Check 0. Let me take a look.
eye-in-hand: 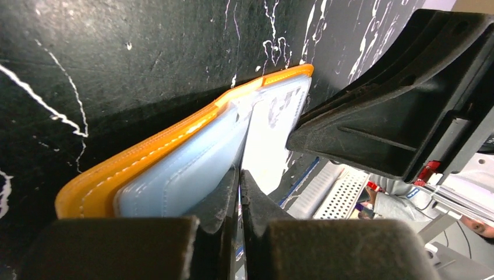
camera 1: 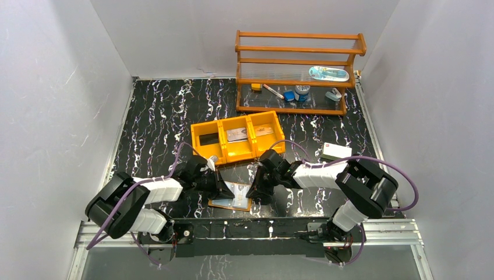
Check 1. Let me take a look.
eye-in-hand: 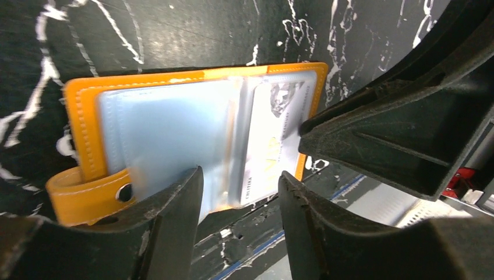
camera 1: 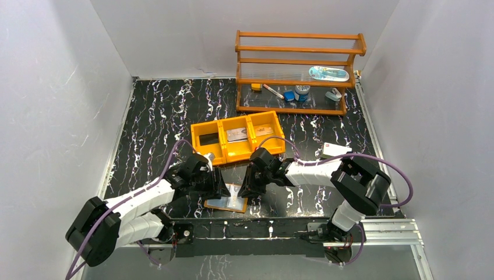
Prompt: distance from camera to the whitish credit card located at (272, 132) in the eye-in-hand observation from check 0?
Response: I'd estimate 151 millimetres.

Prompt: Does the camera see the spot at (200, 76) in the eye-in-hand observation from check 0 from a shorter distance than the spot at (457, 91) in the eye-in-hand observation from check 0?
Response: yep

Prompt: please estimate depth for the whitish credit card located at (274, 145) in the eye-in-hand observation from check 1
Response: It's 175 millimetres away.

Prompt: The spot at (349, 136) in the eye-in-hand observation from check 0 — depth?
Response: Looks like 164 millimetres.

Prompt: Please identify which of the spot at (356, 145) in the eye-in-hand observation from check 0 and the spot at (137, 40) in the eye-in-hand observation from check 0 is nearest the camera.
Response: That's the spot at (137, 40) in the eye-in-hand observation from check 0.

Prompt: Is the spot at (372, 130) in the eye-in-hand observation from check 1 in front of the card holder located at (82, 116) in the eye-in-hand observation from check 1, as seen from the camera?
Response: nope

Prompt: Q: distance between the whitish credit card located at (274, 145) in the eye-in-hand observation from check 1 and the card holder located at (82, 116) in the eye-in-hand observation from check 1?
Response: The distance is about 115 millimetres.

